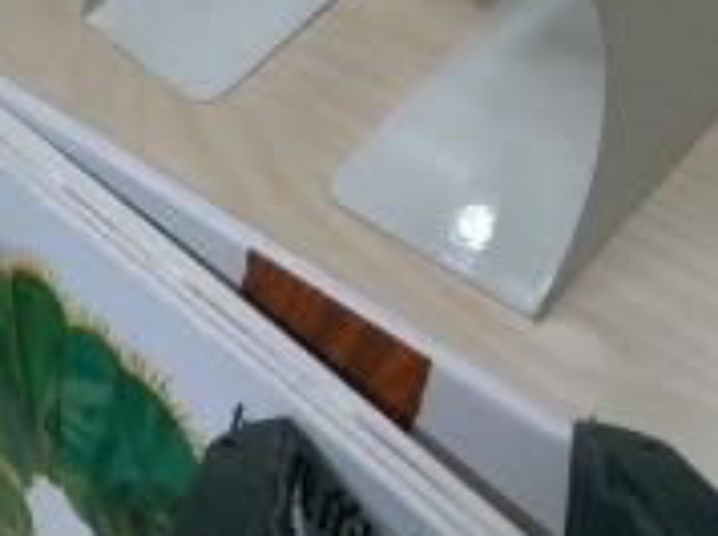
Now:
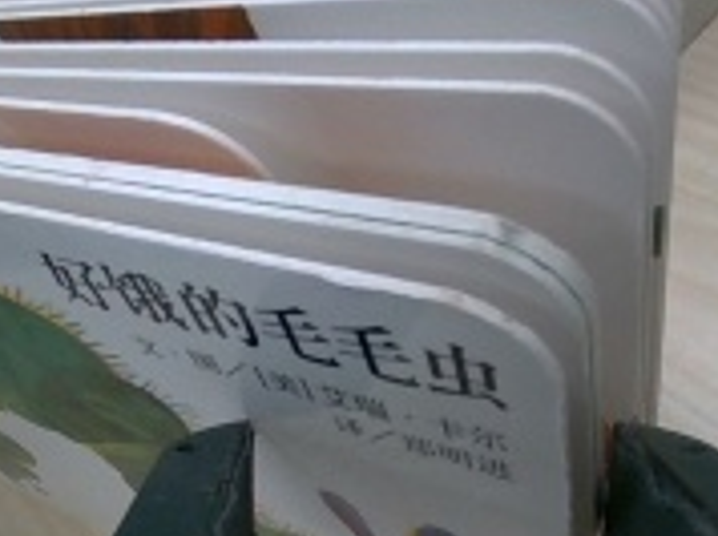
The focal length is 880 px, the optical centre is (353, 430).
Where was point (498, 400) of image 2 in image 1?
moved
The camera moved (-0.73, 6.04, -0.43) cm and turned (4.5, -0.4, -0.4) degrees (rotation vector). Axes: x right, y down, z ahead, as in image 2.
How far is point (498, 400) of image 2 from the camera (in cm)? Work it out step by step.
In image 1: it moved, so can't triangulate
Depth by eye ~ 7.3 cm
